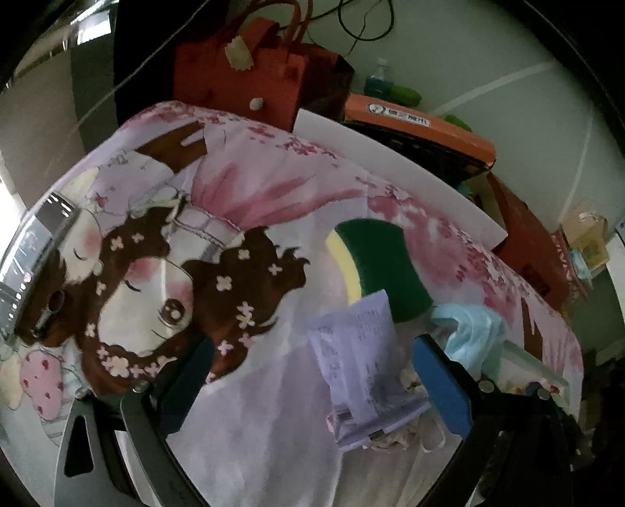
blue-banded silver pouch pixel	no blue-banded silver pouch in view
the point at 456,96 vs the point at 232,120 closest	point at 232,120
pale purple tissue pack position in the image	359,358
lens-to-point at 239,101 distance (centimeters)	33.6
